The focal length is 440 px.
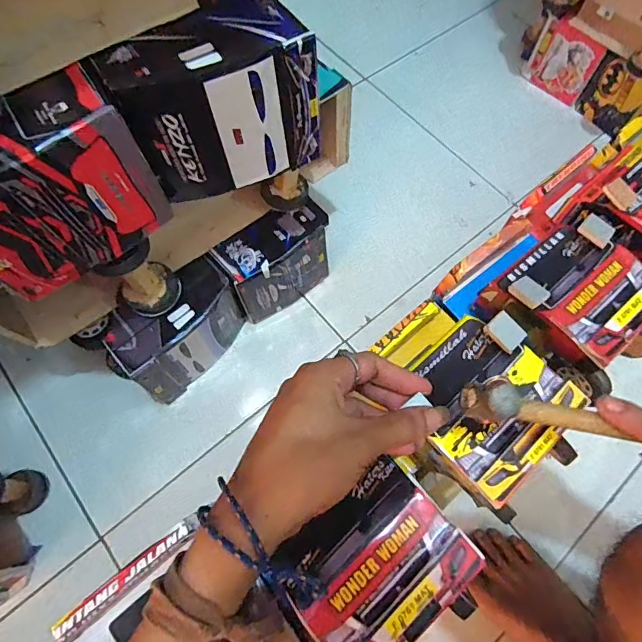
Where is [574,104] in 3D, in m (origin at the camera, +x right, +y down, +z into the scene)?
(0.496, -0.424, 0.822)

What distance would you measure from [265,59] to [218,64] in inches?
1.44

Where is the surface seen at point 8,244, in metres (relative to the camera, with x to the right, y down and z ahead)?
(-0.230, -0.058, 0.342)

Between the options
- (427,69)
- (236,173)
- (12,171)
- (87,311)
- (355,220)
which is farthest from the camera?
(427,69)

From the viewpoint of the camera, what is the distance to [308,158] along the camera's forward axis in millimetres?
452

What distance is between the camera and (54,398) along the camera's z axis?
0.647 meters

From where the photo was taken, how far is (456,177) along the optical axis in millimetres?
783

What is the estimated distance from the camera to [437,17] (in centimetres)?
92.1

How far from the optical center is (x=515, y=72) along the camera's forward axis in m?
0.870

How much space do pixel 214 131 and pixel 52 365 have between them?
0.470 meters

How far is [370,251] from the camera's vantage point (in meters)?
0.750

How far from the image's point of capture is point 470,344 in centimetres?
33.4

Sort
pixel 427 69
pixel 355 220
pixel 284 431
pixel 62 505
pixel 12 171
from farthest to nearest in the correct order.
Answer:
pixel 427 69
pixel 355 220
pixel 62 505
pixel 12 171
pixel 284 431

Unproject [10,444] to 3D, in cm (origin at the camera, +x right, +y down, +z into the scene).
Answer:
(-40.7, 16.2, 62.2)

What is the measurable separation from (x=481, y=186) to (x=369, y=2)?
0.513m

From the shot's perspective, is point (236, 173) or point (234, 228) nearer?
point (236, 173)

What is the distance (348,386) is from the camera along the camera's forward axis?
27.6cm

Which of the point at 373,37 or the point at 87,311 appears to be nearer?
the point at 87,311

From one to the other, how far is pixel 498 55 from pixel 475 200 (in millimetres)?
377

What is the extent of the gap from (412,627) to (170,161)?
383 millimetres

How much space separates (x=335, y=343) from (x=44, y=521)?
1.418ft

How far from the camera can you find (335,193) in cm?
78.0

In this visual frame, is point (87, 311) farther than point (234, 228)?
No
